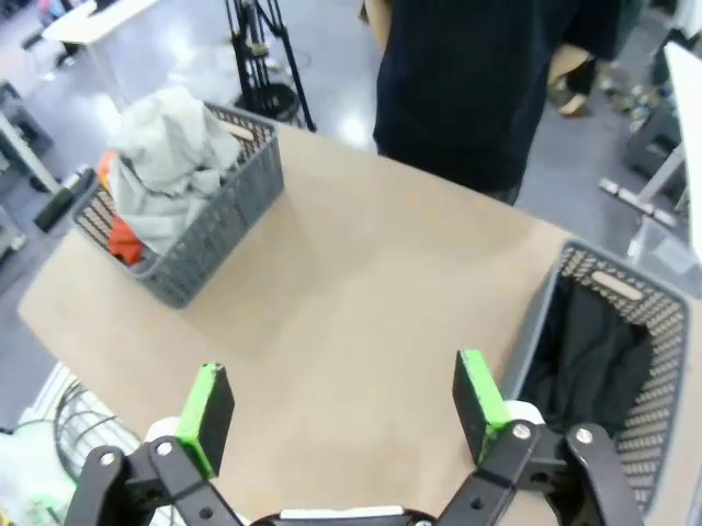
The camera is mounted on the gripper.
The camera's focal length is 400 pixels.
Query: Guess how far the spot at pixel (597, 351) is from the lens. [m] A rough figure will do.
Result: Roughly 0.39 m from the viewpoint.
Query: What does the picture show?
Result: It shows a gripper with black and green fingertips above a table holding two plastic baskets of cloth, with a person in dark clothing standing across from it.
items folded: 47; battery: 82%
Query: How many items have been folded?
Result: 47 items
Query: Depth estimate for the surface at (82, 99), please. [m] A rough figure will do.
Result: About 2.34 m.
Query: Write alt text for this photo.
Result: A two-fingered gripper over a tan table with two baskets of fabric, and a person standing on the far side.
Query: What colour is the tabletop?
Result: The tabletop is light tan.
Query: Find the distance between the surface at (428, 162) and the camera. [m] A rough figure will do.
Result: About 0.80 m from the camera.
